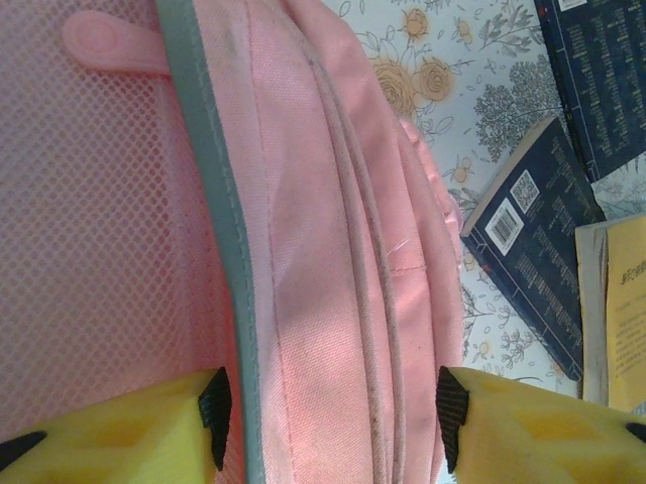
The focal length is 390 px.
Q: Which side of the image is free of the grey trim strip @ column 183, row 39, right or left?
A: right
Q: What sign is the yellow book @ column 611, row 247's horizontal offset from centre if rightward counts as positive, positive or negative?
A: positive
Q: If the camera may only move in a straight line, which of the grey trim strip @ column 183, row 39 or the yellow book @ column 611, row 247 is the longer trip to bump?
A: the yellow book
Q: After turning this image a quarter turn clockwise, is the yellow book @ column 611, row 247 below or above the grey trim strip @ column 183, row 39?
A: below
Q: Of the yellow book @ column 611, row 247 and the grey trim strip @ column 183, row 39, is the grey trim strip @ column 183, row 39 the one that isn't nearer the camera?
A: no
